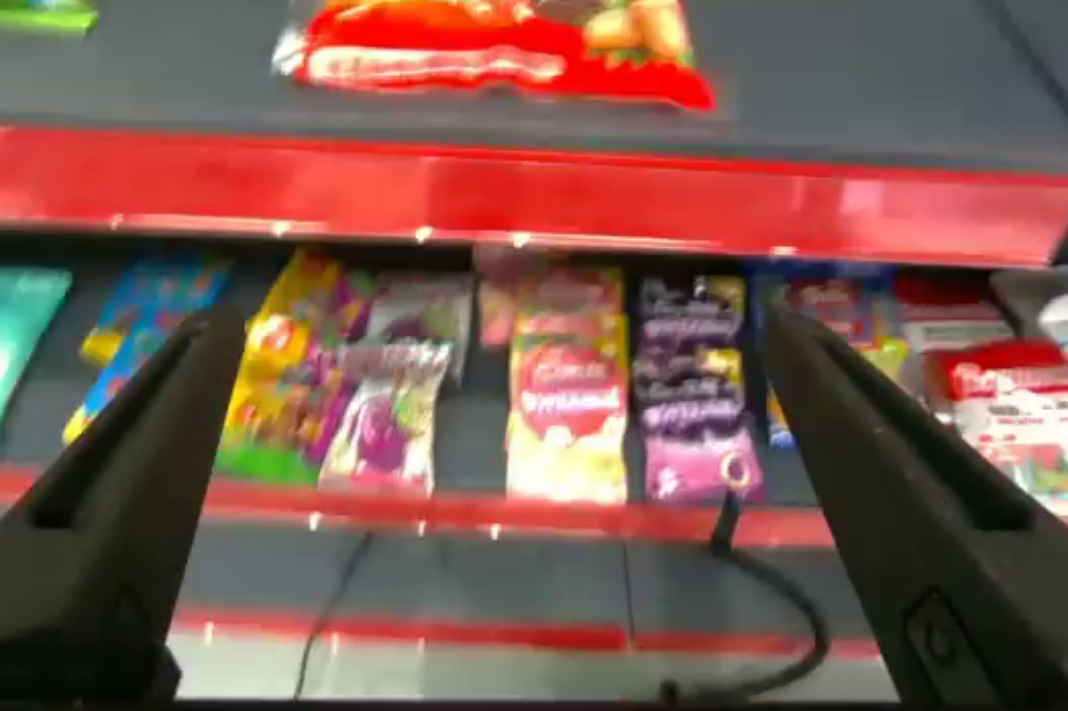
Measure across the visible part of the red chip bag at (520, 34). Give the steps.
Physical size ≈ 15.9 cm
Edges: (304, 22), (689, 44)
Apparent size = √((689 - 304)² + (44 - 22)²) = 386 px
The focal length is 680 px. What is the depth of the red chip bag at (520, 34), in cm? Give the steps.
Depth = focal length · physical size / apparent size = 680 · 15.9 / 386 = 28.0 cm
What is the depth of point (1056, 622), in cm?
6.8
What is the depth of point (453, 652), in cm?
97.9
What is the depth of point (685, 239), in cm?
29.0
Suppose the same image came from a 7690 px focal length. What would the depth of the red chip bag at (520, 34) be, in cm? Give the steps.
Depth = focal length · physical size / apparent size = 7690 · 15.9 / 386 = 316.8 cm
